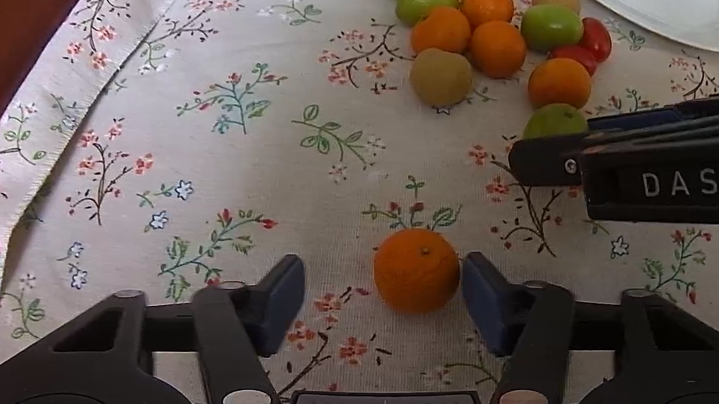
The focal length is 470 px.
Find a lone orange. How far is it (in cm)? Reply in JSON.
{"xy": [418, 270], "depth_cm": 15.8}
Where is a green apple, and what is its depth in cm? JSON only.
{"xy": [553, 122], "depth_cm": 19.0}
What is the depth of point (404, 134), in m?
0.22
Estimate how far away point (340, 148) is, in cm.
21.6
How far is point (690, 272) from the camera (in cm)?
17.9
